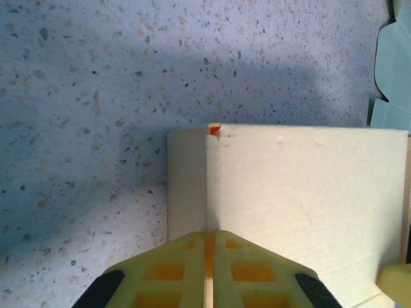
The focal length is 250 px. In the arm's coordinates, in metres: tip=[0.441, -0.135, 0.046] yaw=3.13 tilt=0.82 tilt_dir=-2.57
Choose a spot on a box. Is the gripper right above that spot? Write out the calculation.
Box: at (302, 193)
Going straight down, the gripper lands at: (167, 225)
Gap right in the picture ~ 0.045 m
Gap up in the picture ~ 0.016 m
Picture right, in the arm's axes = (cos(yaw), sin(yaw)) = (cos(3.13), sin(3.13)) = (-1.000, 0.012)
Picture up, in the arm's axes = (-sin(yaw), cos(yaw)) = (-0.012, -1.000)
Move = gap right * picture right + gap up * picture up = 0.045 * (-1.000, 0.012) + 0.016 * (-0.012, -1.000) = (-0.045, -0.015) m
Target = tip + move = (0.441, -0.135) + (-0.045, -0.015) = (0.396, -0.150) m
Length of the move = sqrt((-0.045)**2 + (-0.015)**2) = 0.047 m
Lined up (within 0.02 m)? 0.047 >= 0.02, so no
